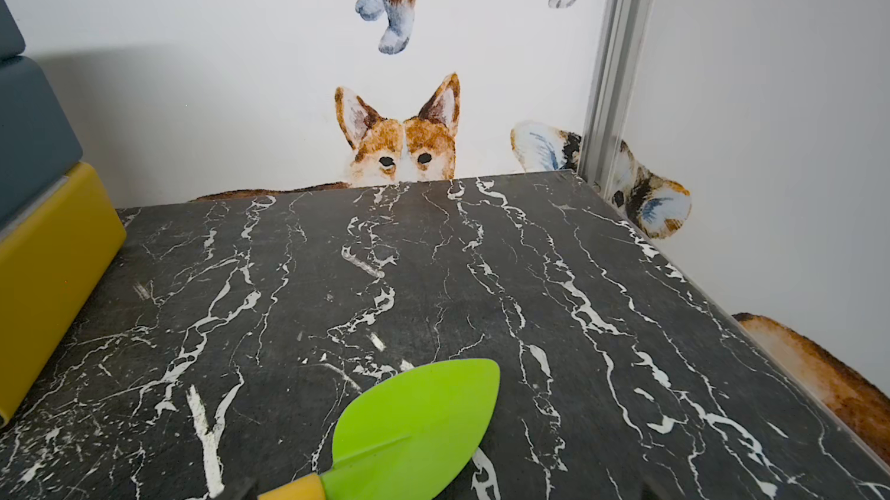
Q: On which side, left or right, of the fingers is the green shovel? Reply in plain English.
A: For the green shovel, it's left.
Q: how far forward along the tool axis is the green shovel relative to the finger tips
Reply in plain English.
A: It's 97 mm.
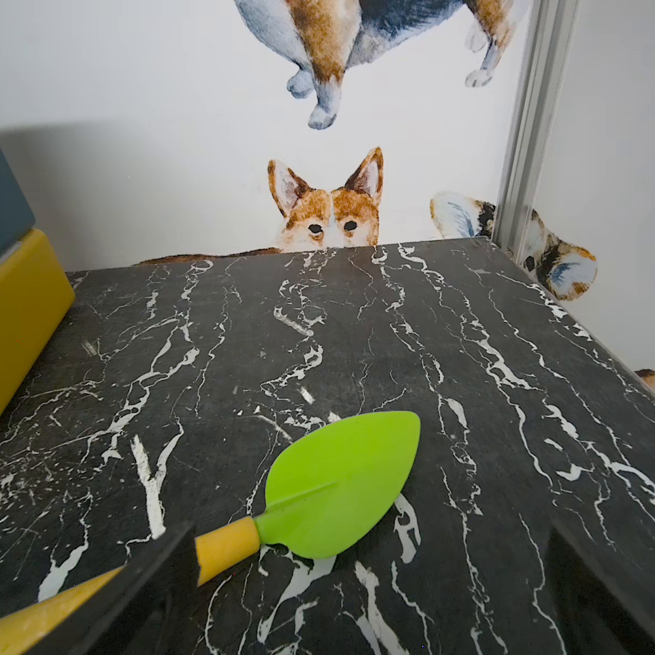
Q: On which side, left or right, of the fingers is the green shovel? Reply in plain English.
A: For the green shovel, it's left.
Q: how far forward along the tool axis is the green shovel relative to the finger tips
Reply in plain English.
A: It's 96 mm.
